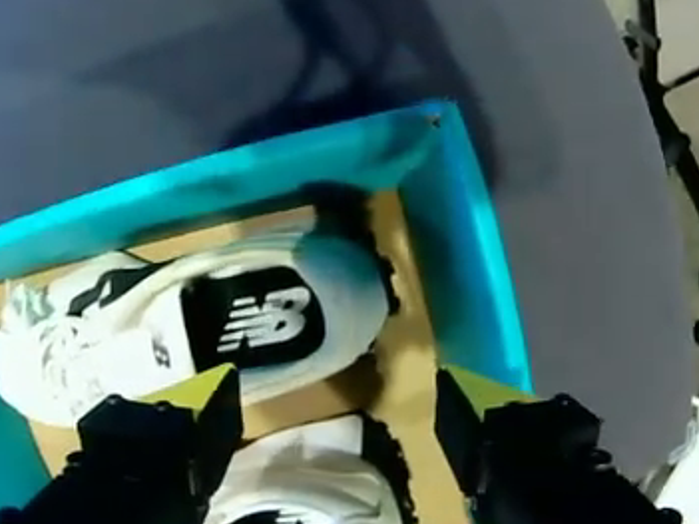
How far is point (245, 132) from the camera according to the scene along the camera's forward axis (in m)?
0.275

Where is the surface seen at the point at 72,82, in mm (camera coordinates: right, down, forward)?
(-229, -140, 269)

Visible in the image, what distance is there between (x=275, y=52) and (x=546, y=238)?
0.781ft

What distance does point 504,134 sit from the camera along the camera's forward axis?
0.278 m

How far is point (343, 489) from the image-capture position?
20.5cm

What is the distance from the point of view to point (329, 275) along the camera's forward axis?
16.0 cm

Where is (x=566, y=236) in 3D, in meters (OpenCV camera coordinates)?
(0.161, -0.015, 0.283)

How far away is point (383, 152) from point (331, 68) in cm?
14.2

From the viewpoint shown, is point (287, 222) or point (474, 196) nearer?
point (474, 196)

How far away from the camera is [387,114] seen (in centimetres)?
13.7

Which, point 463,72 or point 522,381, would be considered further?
point 463,72

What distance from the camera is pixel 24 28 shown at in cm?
26.4

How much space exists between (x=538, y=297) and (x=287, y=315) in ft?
0.587

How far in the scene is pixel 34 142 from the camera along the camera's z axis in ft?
0.889

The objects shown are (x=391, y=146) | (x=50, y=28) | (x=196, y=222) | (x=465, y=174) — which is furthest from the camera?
(x=50, y=28)

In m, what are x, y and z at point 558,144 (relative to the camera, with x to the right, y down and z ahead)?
(0.158, -0.084, 0.279)

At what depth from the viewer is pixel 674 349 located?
0.291 m

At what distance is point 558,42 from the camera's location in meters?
0.275

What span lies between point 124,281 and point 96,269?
55 millimetres

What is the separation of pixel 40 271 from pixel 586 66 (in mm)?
469

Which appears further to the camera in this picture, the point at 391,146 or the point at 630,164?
the point at 630,164

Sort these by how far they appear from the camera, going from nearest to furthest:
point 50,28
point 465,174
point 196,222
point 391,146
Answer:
point 465,174 < point 391,146 < point 196,222 < point 50,28

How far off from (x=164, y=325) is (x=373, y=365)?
147mm
